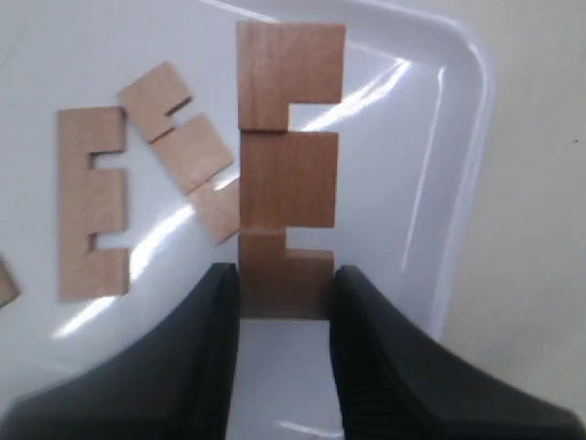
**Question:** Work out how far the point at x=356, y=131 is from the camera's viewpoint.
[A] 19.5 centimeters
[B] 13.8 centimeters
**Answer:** [A]

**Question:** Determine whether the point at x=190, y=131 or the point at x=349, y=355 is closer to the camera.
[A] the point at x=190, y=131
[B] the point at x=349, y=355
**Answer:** [B]

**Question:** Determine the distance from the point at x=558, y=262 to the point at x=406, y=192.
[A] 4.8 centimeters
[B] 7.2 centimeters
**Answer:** [B]

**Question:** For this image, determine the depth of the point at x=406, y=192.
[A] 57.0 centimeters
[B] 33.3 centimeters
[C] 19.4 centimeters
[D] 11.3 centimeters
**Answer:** [C]

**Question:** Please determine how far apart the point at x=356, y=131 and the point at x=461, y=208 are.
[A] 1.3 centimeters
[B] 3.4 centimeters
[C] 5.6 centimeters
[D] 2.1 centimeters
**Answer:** [C]

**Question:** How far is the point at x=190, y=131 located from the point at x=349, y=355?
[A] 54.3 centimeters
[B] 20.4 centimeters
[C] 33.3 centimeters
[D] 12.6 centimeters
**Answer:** [D]

